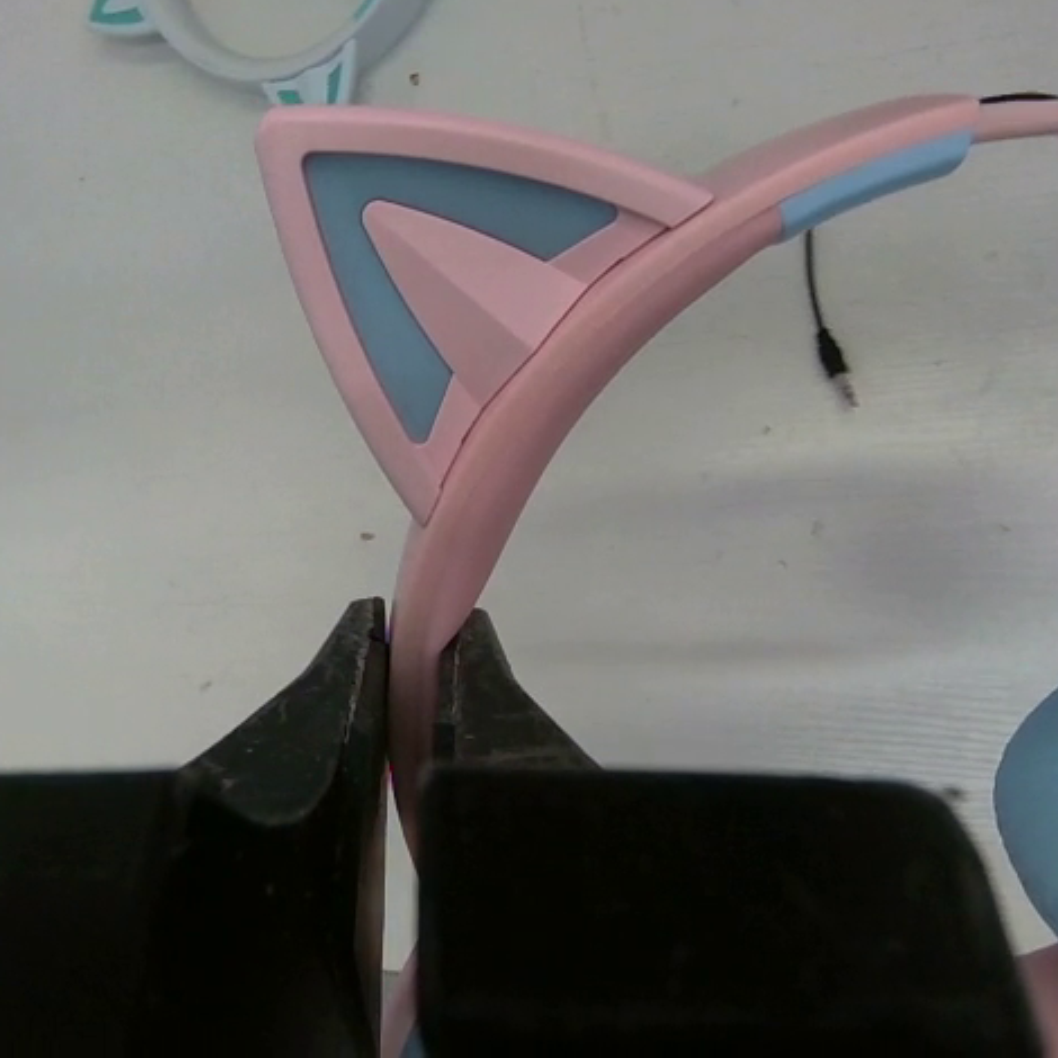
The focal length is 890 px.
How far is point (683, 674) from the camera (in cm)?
37.4
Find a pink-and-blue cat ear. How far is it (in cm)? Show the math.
Pixel: (442, 237)
Endpoints: (288, 108), (544, 339)
Size in the image = sqrt((544 - 288)^2 + (339 - 108)^2) = 345 px
True size ≈ 4.0 cm
Depth = focal length * true size / size in the image = 890 * 4.0 / 345 = 10.3 cm
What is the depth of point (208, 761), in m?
0.083
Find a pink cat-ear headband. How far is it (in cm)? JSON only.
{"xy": [482, 269], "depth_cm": 10.7}
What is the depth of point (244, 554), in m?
0.448
